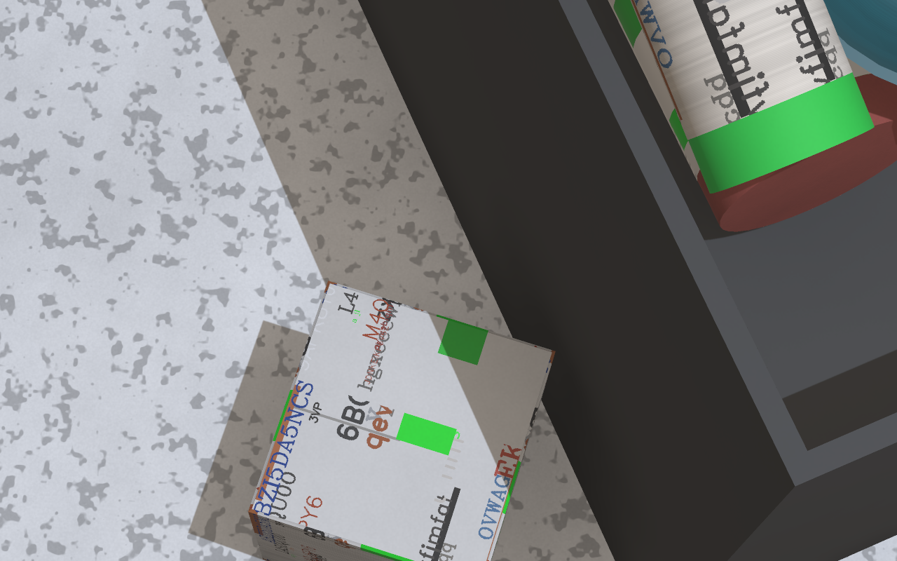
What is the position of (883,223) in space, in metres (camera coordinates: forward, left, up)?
(0.646, -0.131, 0.017)

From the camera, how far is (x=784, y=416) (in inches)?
15.90

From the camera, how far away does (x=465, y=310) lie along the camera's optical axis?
25.09 inches

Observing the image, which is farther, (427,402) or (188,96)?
(188,96)

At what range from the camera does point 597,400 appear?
549 millimetres

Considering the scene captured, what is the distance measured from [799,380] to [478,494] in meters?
0.130

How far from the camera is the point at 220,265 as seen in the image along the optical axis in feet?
2.097

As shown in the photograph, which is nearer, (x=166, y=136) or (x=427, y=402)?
(x=427, y=402)

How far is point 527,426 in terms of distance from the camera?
553 millimetres

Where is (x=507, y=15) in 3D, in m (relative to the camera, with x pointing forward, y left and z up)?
(0.476, -0.013, 0.059)

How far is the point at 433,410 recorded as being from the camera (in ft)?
1.814

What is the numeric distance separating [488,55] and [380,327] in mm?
85

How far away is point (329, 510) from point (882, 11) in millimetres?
203

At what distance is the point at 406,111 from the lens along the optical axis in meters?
0.655

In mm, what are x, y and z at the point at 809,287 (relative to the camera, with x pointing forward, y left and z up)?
(639, -108, -2)

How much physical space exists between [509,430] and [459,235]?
0.106m

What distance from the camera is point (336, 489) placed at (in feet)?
1.792

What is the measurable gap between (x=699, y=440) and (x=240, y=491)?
0.198 metres

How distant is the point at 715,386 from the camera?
0.428 metres

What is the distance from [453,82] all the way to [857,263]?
0.149 metres
